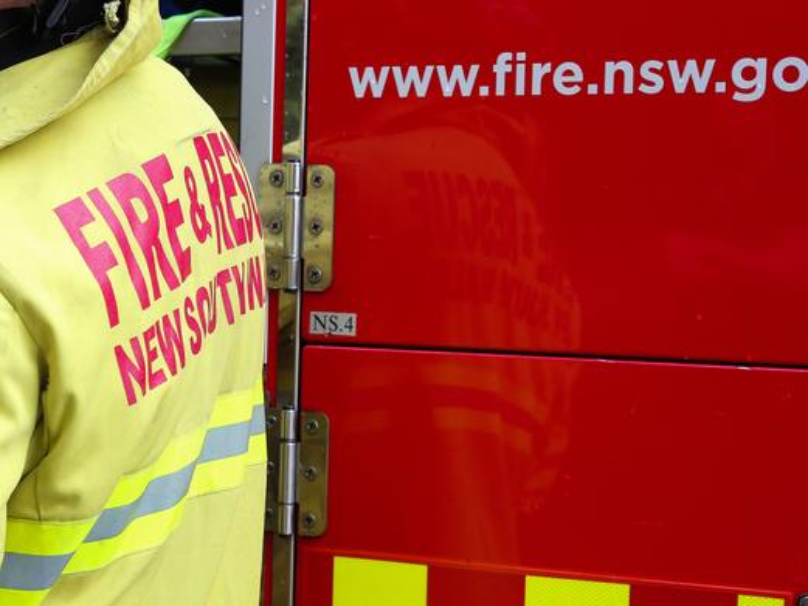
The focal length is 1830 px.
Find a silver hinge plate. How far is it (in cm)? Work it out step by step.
Location: (304, 473)
Edge pixels: (301, 413), (306, 537)
Apparent size = √((306 - 301)² + (537 - 413)²) = 124 px
Actual size ≈ 11.1 cm
Depth = focal length × actual size / apparent size = 1830 × 11.1 / 124 = 163.8 cm
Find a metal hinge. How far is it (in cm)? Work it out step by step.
Location: (298, 225)
Edge pixels: (293, 161), (301, 289)
Apparent size = √((301 - 293)² + (289 - 161)²) = 128 px
Actual size ≈ 11.3 cm
Depth = focal length × actual size / apparent size = 1830 × 11.3 / 128 = 161.6 cm
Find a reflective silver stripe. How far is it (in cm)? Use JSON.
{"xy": [131, 512], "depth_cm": 126.6}
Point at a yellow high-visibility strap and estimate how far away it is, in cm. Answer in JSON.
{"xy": [131, 510], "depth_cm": 126.5}
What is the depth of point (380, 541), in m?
1.611
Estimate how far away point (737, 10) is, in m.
1.483
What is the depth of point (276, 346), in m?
1.637
